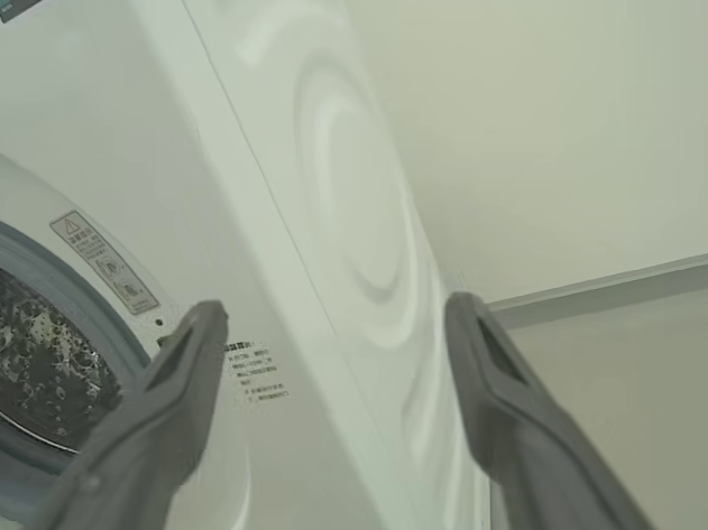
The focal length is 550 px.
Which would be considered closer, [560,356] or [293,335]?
[293,335]

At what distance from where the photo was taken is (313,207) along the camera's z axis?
1.294 feet

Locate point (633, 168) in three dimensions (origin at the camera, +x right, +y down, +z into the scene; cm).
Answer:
(43.7, -15.2, 88.9)

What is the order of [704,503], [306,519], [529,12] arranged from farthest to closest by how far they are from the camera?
1. [529,12]
2. [704,503]
3. [306,519]

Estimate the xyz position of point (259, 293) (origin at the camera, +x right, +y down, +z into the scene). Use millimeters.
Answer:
(-54, 16, 321)

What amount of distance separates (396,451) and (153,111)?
0.301 metres

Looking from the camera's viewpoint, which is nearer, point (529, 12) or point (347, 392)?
point (347, 392)

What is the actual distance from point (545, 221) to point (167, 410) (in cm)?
93.3

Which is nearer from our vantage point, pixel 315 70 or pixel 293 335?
pixel 293 335

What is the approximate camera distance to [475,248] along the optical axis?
3.240ft

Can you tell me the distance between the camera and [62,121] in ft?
0.960

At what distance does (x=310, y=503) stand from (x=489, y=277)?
68.3 centimetres

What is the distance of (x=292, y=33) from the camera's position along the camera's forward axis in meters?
0.429

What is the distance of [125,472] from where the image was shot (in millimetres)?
75

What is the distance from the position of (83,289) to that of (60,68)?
15.1 centimetres

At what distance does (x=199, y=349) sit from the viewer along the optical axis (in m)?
0.099

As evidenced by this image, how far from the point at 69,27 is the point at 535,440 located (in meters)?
0.286

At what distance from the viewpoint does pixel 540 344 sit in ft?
3.333

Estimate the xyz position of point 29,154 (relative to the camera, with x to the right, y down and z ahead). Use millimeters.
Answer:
(-183, -62, 307)

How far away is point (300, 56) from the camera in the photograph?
1.418 ft

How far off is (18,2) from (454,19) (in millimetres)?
684

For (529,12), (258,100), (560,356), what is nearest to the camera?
(258,100)

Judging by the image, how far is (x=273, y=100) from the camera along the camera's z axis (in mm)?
368
